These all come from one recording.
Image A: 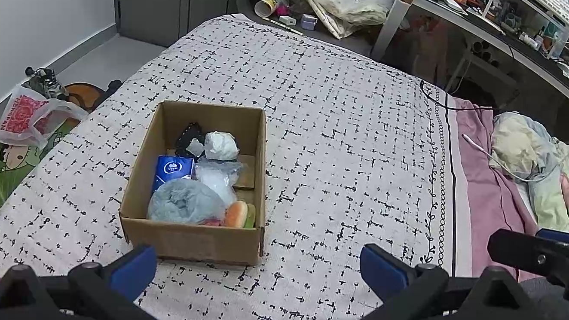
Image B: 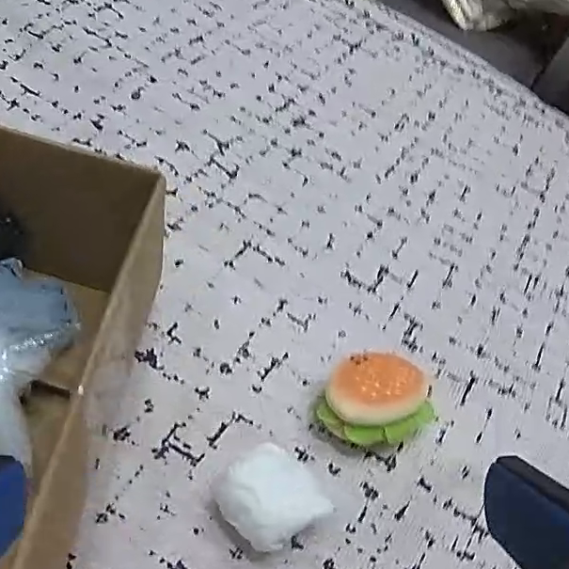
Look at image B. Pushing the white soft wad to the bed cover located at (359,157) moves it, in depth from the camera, farther
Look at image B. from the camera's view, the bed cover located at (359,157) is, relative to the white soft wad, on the right.
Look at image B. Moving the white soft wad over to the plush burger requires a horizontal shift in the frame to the right.
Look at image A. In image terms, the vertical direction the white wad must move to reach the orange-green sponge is down.
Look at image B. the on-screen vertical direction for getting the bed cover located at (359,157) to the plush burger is down
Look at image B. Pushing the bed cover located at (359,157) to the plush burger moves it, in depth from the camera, closer
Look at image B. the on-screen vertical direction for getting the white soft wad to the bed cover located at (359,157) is up
